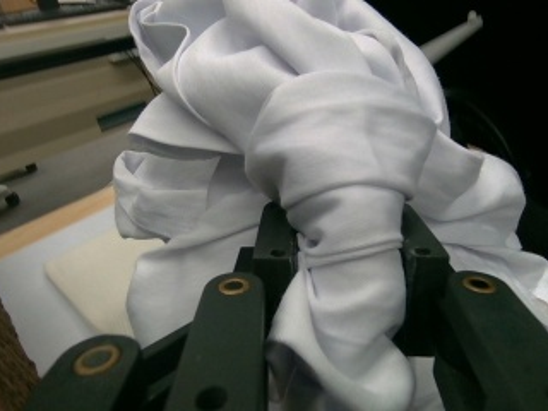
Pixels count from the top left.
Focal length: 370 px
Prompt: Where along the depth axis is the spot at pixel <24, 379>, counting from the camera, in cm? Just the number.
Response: 27.1

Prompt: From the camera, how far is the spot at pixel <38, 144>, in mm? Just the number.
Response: 1371

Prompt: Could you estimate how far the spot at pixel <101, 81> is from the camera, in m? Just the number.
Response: 1.409

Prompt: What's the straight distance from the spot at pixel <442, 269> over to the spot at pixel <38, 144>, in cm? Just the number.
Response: 158.0

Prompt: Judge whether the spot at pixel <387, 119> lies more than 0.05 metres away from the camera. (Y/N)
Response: Y

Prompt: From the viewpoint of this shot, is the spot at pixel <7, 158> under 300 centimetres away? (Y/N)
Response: Y

